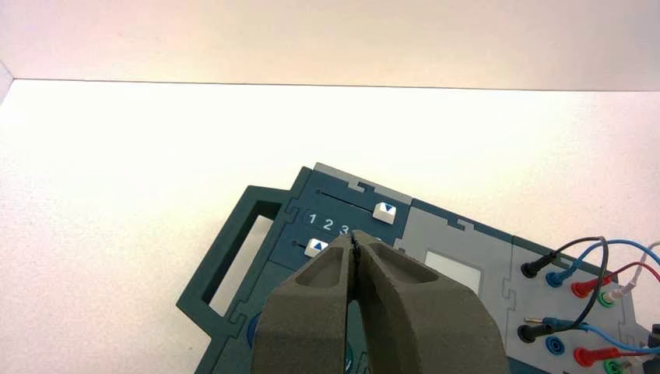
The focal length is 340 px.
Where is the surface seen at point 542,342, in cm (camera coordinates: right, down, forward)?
(16.9, 12.2, 26.3)

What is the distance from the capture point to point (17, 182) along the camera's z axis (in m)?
0.379

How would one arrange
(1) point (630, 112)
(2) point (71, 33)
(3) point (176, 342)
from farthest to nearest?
(1) point (630, 112), (2) point (71, 33), (3) point (176, 342)

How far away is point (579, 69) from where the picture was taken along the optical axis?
534 millimetres

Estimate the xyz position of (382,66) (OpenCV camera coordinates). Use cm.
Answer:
(7.8, -17.8, 49.2)

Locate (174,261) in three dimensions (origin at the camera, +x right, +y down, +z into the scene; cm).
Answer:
(-16.2, 7.7, 35.3)

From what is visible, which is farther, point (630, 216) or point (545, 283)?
point (630, 216)

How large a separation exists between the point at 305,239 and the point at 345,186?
0.066 metres

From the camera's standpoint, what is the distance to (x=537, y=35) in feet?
1.543

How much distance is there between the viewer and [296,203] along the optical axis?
305 millimetres

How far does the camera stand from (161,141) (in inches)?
16.93

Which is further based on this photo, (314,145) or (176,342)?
(314,145)

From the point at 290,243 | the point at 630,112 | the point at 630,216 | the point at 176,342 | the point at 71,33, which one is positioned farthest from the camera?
the point at 630,112

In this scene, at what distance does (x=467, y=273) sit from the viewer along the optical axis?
28.8 cm

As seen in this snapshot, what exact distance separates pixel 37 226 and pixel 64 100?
0.616ft

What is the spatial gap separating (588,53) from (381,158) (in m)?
0.366

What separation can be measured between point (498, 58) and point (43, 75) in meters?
0.643

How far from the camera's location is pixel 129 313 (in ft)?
1.055

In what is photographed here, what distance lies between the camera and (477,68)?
1.676ft

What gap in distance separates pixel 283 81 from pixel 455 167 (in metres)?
0.276

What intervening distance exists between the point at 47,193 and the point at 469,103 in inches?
22.72

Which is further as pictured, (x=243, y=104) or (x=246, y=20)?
(x=243, y=104)

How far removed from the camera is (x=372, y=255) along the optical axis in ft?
0.358
